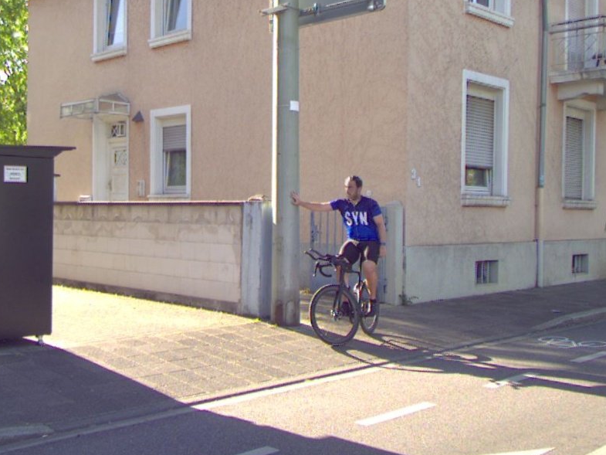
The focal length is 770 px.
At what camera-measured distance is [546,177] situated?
16.2 meters

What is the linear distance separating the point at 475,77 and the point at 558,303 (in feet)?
13.2

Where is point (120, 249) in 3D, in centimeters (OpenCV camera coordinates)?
(-289, 33, 1189)

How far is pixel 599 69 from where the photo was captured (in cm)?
1617

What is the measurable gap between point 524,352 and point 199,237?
4308 mm

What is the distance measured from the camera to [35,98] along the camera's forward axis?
19.6 meters

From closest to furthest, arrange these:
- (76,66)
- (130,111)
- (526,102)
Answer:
(526,102) < (130,111) < (76,66)

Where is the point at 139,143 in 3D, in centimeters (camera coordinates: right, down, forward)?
(-367, -182, 1685)

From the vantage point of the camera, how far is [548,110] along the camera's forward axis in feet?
52.9

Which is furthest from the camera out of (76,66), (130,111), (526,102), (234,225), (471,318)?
(76,66)

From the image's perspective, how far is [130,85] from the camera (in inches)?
671

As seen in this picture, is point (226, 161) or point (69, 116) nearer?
point (226, 161)

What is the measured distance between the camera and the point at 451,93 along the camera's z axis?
1361cm

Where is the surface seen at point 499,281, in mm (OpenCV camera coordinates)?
(3477, 938, 14951)

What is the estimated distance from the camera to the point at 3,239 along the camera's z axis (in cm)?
706

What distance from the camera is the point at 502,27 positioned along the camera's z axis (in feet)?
48.8

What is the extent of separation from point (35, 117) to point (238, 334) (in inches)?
523

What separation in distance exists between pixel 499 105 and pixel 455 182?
2.39 m

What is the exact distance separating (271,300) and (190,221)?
1670 millimetres

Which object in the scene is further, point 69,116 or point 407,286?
point 69,116

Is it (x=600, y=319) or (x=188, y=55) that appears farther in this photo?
(x=188, y=55)

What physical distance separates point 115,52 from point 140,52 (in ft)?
2.82

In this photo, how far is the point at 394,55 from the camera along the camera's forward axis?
42.0 feet
